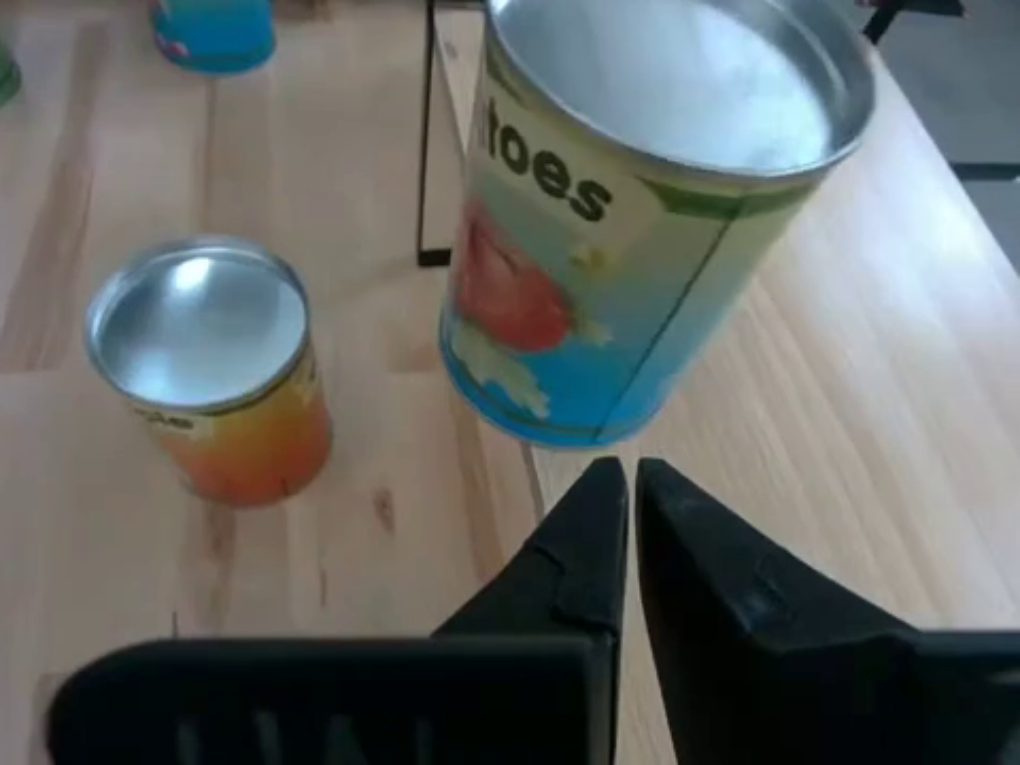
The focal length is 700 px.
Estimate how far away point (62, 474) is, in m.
0.284
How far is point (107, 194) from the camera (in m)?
0.353
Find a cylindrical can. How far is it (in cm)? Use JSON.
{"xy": [196, 317], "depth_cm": 23.0}
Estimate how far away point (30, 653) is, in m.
0.252
